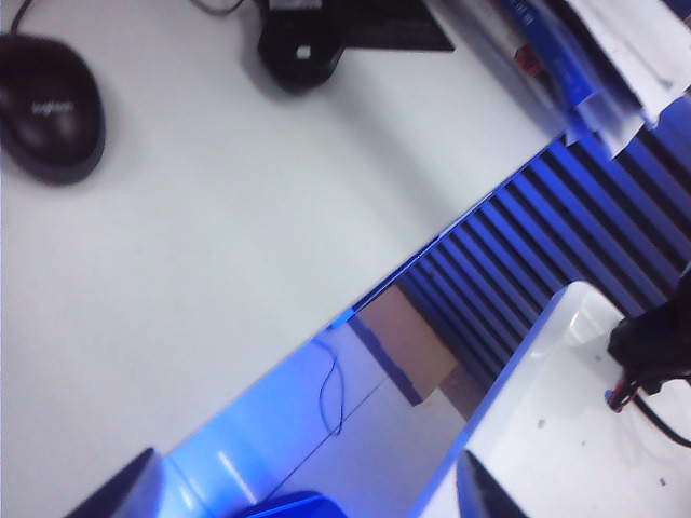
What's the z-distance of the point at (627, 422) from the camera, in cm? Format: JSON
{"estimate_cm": 42}
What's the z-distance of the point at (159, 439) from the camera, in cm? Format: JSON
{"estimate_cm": 25}
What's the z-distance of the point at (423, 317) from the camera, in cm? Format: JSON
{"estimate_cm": 130}
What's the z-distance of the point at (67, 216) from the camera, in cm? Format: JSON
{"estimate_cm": 28}
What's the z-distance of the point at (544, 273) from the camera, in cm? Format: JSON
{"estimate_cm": 103}
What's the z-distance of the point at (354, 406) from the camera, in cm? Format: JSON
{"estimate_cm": 112}
